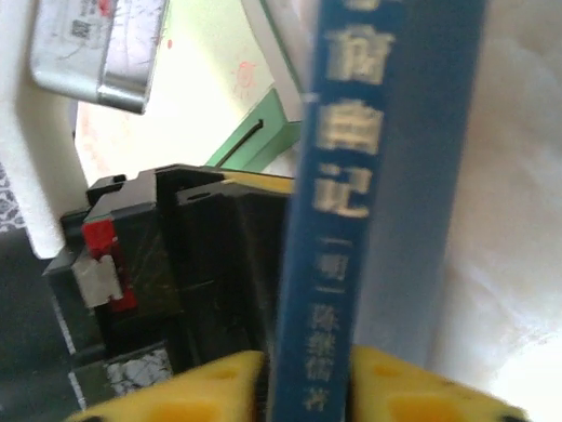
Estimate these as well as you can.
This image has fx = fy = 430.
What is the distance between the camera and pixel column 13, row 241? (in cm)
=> 11.1
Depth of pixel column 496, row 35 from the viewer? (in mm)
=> 122
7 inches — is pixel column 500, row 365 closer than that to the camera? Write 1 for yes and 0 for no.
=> 1
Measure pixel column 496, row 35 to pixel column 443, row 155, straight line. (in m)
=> 0.038
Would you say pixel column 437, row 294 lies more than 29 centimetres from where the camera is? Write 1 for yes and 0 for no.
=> 0
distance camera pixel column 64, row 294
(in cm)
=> 8.8
